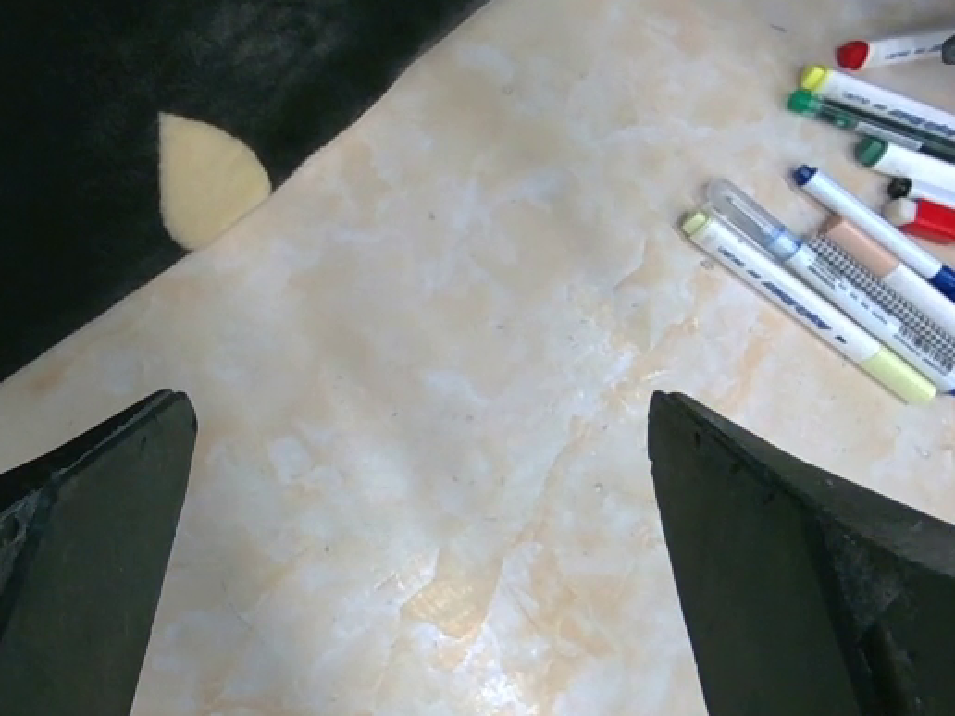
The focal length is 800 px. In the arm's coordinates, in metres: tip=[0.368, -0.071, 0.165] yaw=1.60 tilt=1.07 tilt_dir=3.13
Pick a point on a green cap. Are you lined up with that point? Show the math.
Green cap: at (868, 150)
Going straight down, the gripper lands at: (387, 443)
Error right in the image ≈ 0.204 m
Error up in the image ≈ 0.124 m
Image right, in the arm's axes = (cos(yaw), sin(yaw)) = (cos(1.60), sin(1.60)) = (-0.029, 1.000)
Image up, in the arm's axes = (-sin(yaw), cos(yaw)) = (-1.000, -0.029)
Move = error right * image right + error up * image up = 0.204 * (-0.029, 1.000) + 0.124 * (-1.000, -0.029) = (-0.130, 0.200) m
Target = tip + move = (0.368, -0.071) + (-0.130, 0.200) = (0.238, 0.129) m
Distance to move = sqrt((-0.130)^2 + 0.200^2) = 0.239 m
Lined up (within 0.02 m)? 0.239 >= 0.02, so no
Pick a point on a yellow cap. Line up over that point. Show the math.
Yellow cap: at (885, 367)
Going straight down, the gripper lands at: (387, 443)
Error right in the image ≈ 0.201 m
Error up in the image ≈ 0.032 m
Image right, in the arm's axes = (cos(yaw), sin(yaw)) = (cos(1.60), sin(1.60)) = (-0.029, 1.000)
Image up, in the arm's axes = (-sin(yaw), cos(yaw)) = (-1.000, -0.029)
Move = error right * image right + error up * image up = 0.201 * (-0.029, 1.000) + 0.032 * (-1.000, -0.029) = (-0.038, 0.200) m
Target = tip + move = (0.368, -0.071) + (-0.038, 0.200) = (0.330, 0.129) m
Distance to move = sqrt((-0.038)^2 + 0.200^2) = 0.204 m
Lined up before the move (within 0.02 m)? 0.204 >= 0.02, so no
